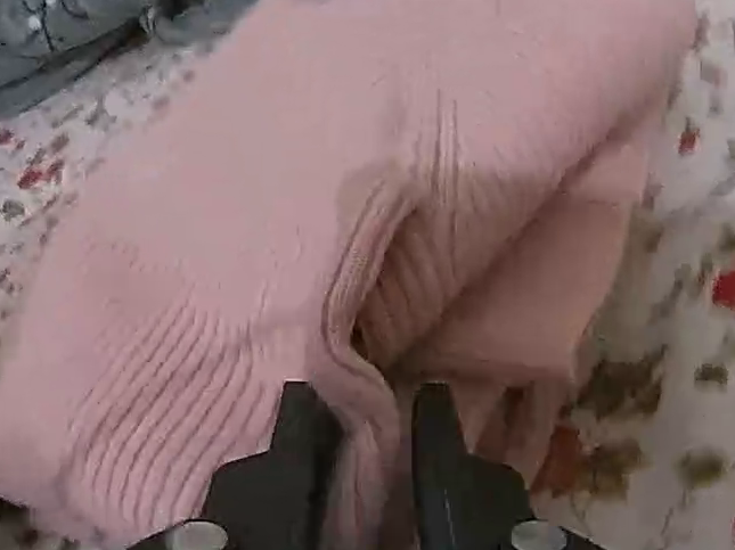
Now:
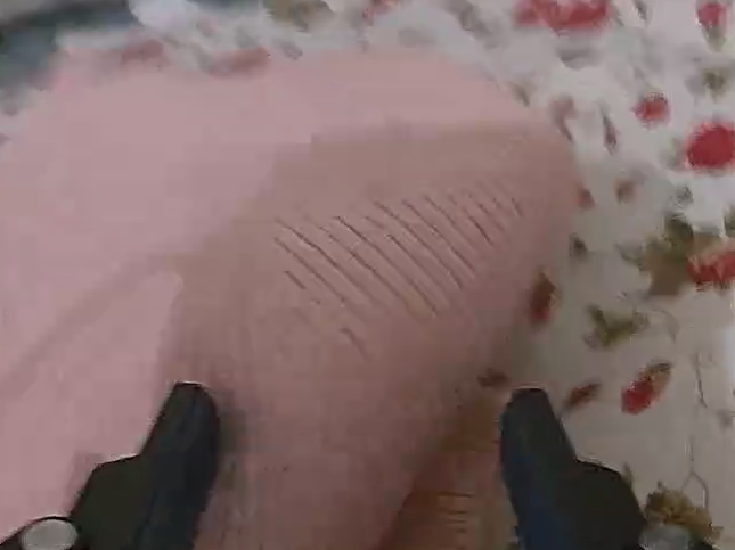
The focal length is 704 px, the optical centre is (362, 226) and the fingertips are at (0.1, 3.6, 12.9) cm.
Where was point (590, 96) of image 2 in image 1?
[722, 13]
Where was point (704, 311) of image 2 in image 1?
out of view
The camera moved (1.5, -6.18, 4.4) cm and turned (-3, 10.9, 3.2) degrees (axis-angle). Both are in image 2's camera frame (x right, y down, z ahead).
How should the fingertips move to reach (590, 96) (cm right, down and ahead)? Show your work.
Match in image 1: (722, 13)
Lens distortion: too large to triangulate
Estimated depth ≈ 21.7 cm
Right of the camera ≈ 7.4 cm
Down from the camera ≈ -4.2 cm
Offset = (right, down, depth) - fingertips = (7.4, -4.2, 21.7) - (0.1, 3.6, 12.9) = (7.3, -7.8, 8.8) cm
Is that point where the fingertips would close? no
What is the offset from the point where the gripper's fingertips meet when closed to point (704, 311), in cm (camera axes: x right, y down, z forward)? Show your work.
Match in image 1: out of view, so can't triangulate
Estimated depth ≈ 14.8 cm
Right of the camera ≈ 7.9 cm
Down from the camera ≈ 2.0 cm
Offset = (right, down, depth) - fingertips = (7.9, 2.0, 14.8) - (0.1, 3.6, 12.9) = (7.8, -1.6, 1.9) cm
Is that point where the fingertips would close? no
